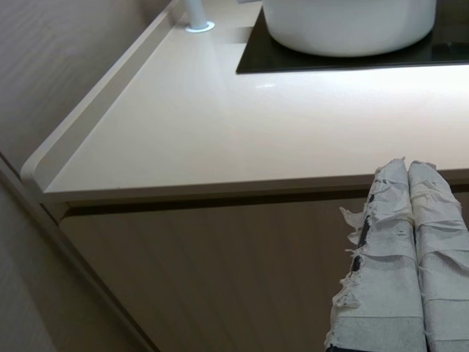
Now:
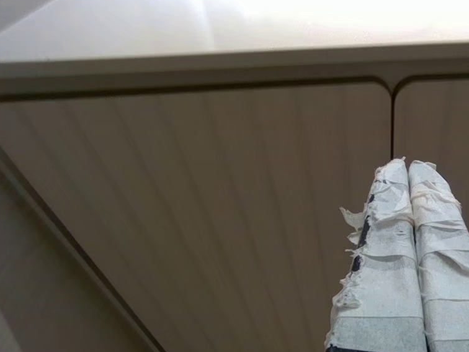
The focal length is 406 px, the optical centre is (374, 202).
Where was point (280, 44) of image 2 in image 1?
[299, 172]
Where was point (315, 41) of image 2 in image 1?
[327, 170]
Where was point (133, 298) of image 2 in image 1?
[166, 348]
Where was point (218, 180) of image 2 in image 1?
[245, 264]
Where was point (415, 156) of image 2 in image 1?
hidden
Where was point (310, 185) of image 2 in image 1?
[321, 267]
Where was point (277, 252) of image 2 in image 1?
[292, 313]
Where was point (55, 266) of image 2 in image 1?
[101, 323]
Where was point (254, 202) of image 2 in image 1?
[274, 279]
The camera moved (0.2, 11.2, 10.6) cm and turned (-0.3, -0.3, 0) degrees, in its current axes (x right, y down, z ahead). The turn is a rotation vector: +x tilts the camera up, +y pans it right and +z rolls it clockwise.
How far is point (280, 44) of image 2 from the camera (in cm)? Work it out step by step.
In image 1: (299, 172)
Lens distortion: small
Corrected for the turn = (299, 172) rotated by (0.3, 0.3, 0) degrees = (301, 170)
Parallax in y = 170 - 44 = 126 px
Pixels from centre = 170 - 202 = -32 px
Depth = (focal length · move down - pixels from centre · move ahead) / parallax = (406 · 11.2 - (-32) · 10.6) / 126 = (4547.2 - (-339.2)) / 126 = 4886.4 / 126 = 38.8 cm
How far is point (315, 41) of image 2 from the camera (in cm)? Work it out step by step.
In image 1: (327, 170)
Lens distortion: small
Corrected for the turn = (327, 170) rotated by (0.3, 0.3, 0) degrees = (329, 168)
Parallax in y = 168 - 41 = 127 px
Pixels from centre = 168 - 202 = -34 px
Depth = (focal length · move down - pixels from centre · move ahead) / parallax = (406 · 11.2 - (-34) · 10.6) / 127 = (4547.2 - (-360.4)) / 127 = 4907.6 / 127 = 38.6 cm
